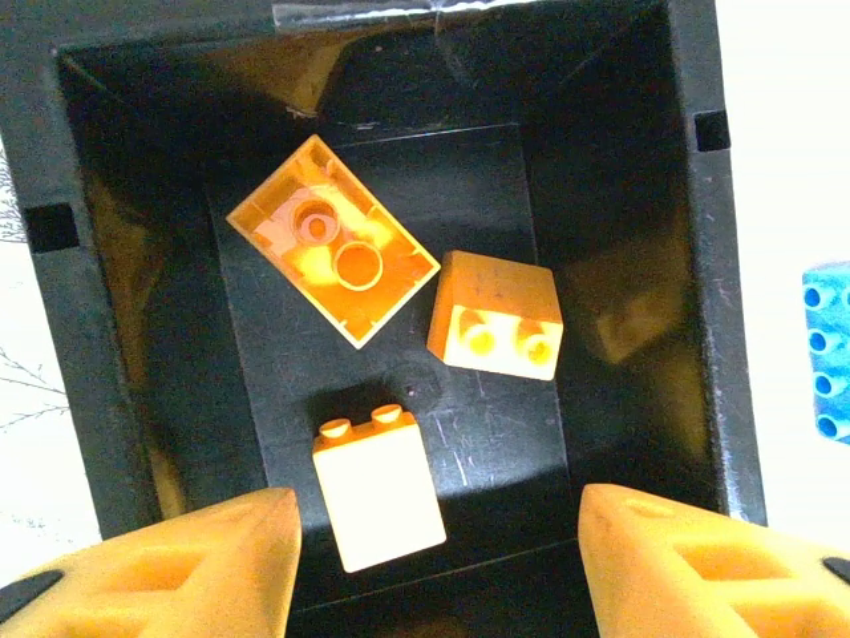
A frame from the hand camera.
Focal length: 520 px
If a robot mixed up left and right and fetched what it thought was the right one of the blue lego at (825, 282) and the orange-yellow lego at (314, 219) in this image, which would it bring, the blue lego at (825, 282) or the orange-yellow lego at (314, 219)?
the orange-yellow lego
If the image were flipped only top to bottom, which side of the blue lego at (825, 282) would the orange-yellow lego at (314, 219) be on, left or right?
left
